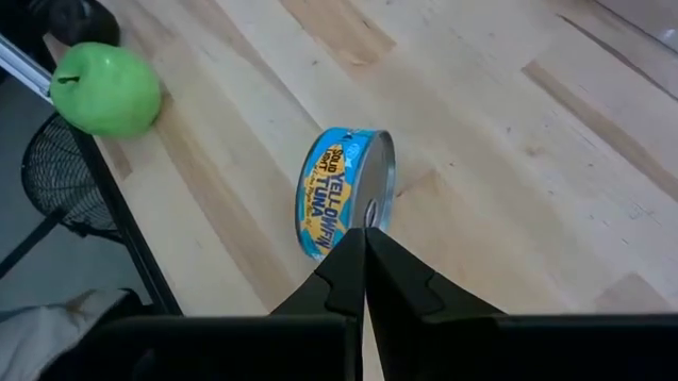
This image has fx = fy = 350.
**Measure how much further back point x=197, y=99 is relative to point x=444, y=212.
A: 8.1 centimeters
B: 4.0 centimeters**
A

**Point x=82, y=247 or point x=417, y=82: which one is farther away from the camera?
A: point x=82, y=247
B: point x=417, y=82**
A

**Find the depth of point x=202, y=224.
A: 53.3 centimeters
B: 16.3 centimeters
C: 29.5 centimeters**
C

